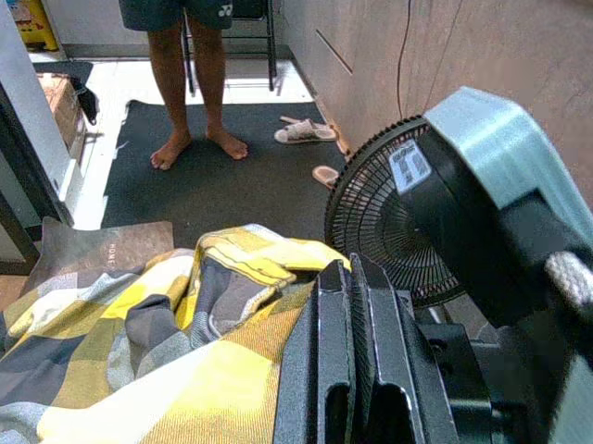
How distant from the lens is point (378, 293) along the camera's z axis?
0.281 feet

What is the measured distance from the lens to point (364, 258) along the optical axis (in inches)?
3.94

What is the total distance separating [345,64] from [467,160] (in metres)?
1.29

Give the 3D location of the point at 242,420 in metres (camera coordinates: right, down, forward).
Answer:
(-0.013, 0.045, 0.086)

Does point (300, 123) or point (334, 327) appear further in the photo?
point (300, 123)

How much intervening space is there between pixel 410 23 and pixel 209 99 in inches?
25.42

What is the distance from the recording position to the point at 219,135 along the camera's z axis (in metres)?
1.27

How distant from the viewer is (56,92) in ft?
3.53

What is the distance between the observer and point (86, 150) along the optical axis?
1200mm

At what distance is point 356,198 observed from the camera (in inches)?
21.00

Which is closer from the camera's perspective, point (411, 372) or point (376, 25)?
point (411, 372)

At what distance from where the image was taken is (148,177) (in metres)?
1.15

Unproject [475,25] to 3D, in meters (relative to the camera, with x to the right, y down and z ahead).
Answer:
(0.337, -0.380, 0.723)

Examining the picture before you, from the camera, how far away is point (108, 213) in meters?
1.04

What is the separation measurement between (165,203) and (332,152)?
1.943 ft

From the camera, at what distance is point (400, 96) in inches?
38.89

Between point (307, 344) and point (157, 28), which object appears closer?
point (307, 344)

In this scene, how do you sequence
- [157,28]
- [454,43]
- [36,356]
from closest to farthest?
[36,356] < [454,43] < [157,28]

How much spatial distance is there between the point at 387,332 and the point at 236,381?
0.130ft

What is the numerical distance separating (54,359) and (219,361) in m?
0.21

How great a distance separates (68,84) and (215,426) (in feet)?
4.34

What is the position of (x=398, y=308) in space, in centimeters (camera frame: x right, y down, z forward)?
(2.2, 1.9, 8.3)

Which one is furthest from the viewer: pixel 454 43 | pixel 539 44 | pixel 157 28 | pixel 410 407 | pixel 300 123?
pixel 300 123
